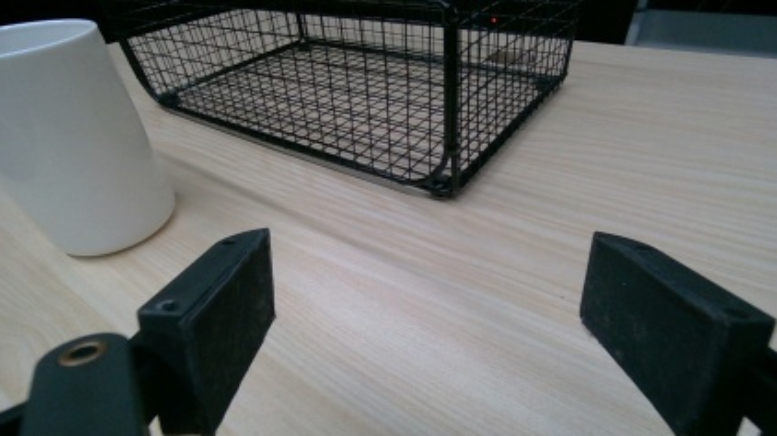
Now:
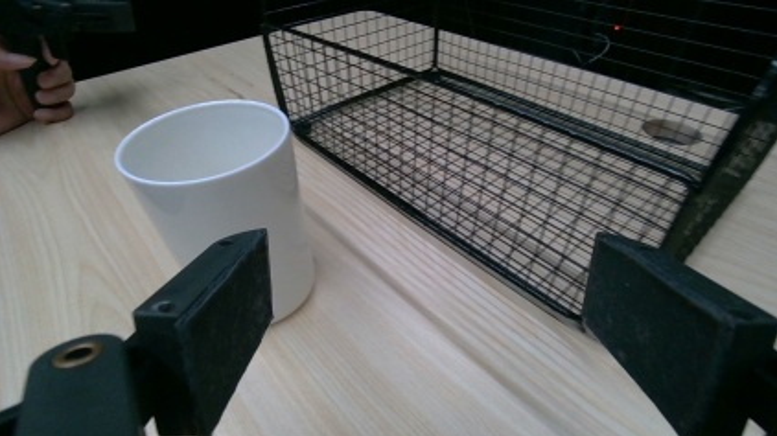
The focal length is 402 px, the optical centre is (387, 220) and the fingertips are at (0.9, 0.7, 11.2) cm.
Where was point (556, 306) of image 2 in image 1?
[401, 177]
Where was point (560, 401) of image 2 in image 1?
[408, 248]
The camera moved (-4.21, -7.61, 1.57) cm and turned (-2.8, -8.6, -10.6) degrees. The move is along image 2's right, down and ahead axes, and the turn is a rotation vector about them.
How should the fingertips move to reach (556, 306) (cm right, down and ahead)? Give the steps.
Match in image 1: (401, 177)
Lens distortion: small
Without the rotation = (401, 177) rotated by (2.8, 8.6, 10.6) degrees = (472, 165)
Shift in y = 165 - 306 = -141 px
Pixels from centre = 165 - 220 = -55 px
Depth = (focal length * move down - pixels from centre * move ahead) / shift = (402 * (-7.61) - (-55) * 1.57) / (-141) = (-3059.22 - (-86.35)) / (-141) = -2972.87 / (-141) = 21.1 cm
Right of the camera = (x - centre x) * depth / focal length = (556 - 387) * 21.1 / 402 = 8.9 cm
Down from the camera = (y - centre y) * depth / focal length = (306 - 220) * 21.1 / 402 = 4.5 cm
From the fingertips = (right, down, depth) - fingertips = (8.9, 4.5, 21.1) - (0.9, 0.7, 11.2) = (8.0, 3.8, 9.9) cm
If I closed now, would that point be between the fingertips? no
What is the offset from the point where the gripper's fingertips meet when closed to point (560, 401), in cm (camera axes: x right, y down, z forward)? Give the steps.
Match in image 1: (408, 248)
Lens distortion: small
Without the rotation = (408, 248) rotated by (2.8, 8.6, 10.6) degrees = (465, 238)
Shift in y = 238 - 401 = -163 px
Pixels from centre = 238 - 220 = 18 px
Depth = (focal length * move down - pixels from centre * move ahead) / shift = (402 * (-7.61) - 18 * 1.57) / (-163) = (-3059.22 - 28.26) / (-163) = -3087.48 / (-163) = 18.9 cm
Right of the camera = (x - centre x) * depth / focal length = (560 - 387) * 18.9 / 402 = 8.1 cm
Down from the camera = (y - centre y) * depth / focal length = (401 - 220) * 18.9 / 402 = 8.5 cm
From the fingertips = (right, down, depth) - fingertips = (8.1, 8.5, 18.9) - (0.9, 0.7, 11.2) = (7.2, 7.8, 7.7) cm
If I closed now, would that point be between the fingertips? no
